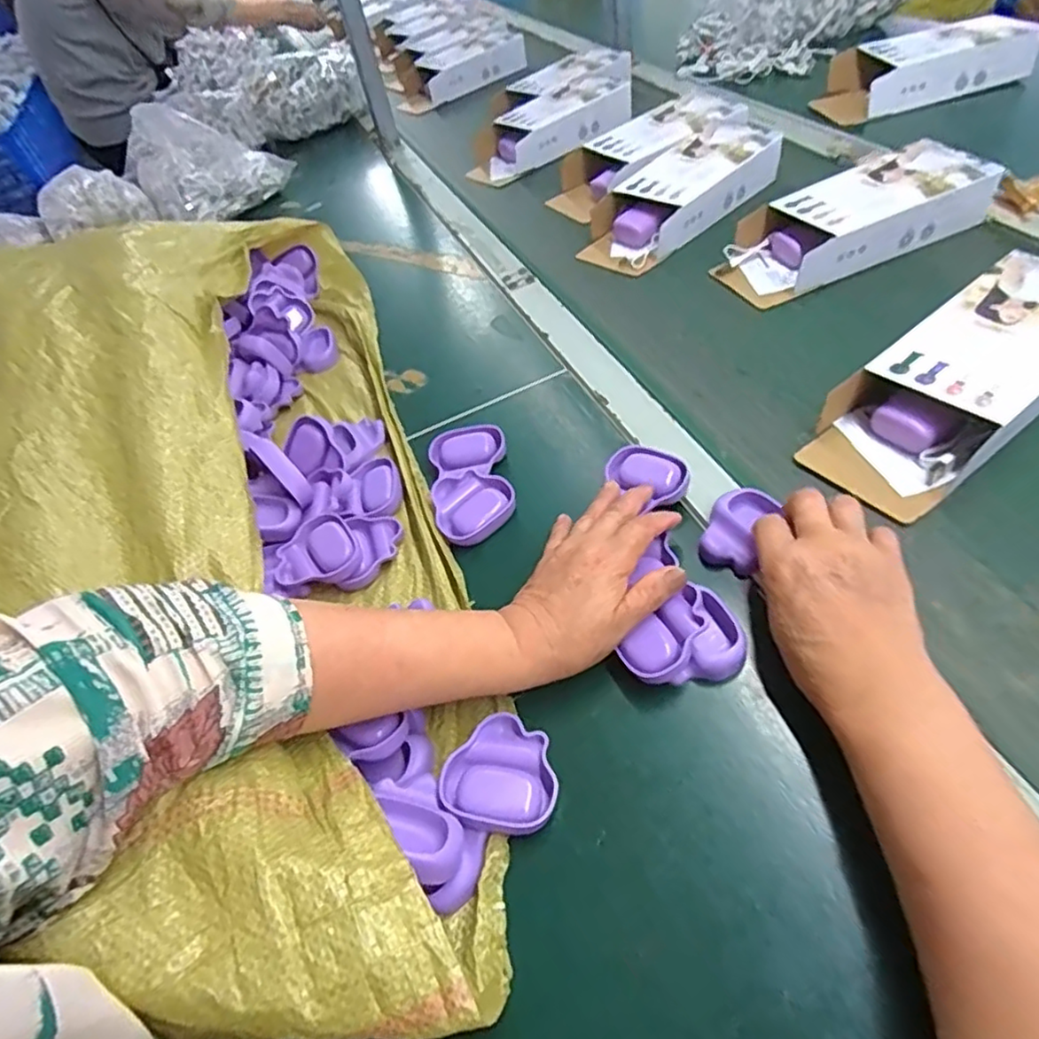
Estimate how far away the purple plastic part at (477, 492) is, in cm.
52.7
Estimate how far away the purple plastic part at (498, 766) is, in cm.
36.7
